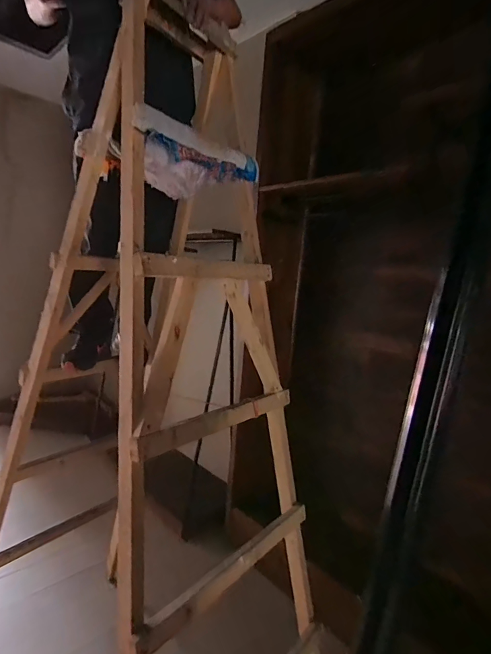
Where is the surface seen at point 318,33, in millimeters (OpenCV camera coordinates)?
(340, -1368, 1771)

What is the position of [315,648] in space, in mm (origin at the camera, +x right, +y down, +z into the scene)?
(228, 1043, 1238)

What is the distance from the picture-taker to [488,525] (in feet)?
2.475

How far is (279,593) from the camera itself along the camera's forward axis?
1.705 m

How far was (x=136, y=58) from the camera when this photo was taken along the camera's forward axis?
900 mm

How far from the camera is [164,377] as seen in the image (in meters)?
0.856

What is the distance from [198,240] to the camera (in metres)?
2.086

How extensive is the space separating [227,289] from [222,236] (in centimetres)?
107.8

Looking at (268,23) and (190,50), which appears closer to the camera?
(190,50)

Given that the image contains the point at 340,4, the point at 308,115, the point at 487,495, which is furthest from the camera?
the point at 308,115

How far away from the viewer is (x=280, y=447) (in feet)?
4.071

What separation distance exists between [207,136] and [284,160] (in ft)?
3.329

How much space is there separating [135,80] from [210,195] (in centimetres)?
103.0

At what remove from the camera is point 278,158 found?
7.354ft

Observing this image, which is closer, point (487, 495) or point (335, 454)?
point (487, 495)

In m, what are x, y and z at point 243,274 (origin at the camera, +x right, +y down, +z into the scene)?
(-0.005, -0.161, 1.177)

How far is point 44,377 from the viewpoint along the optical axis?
1177 millimetres

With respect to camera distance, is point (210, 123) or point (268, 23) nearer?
point (210, 123)

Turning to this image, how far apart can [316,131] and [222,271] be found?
1.269 m

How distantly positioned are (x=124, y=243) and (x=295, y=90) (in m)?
1.646

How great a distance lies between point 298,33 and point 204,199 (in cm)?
90.5

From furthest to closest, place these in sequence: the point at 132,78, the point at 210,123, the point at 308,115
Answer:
the point at 308,115 → the point at 210,123 → the point at 132,78

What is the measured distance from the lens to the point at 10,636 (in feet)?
4.662
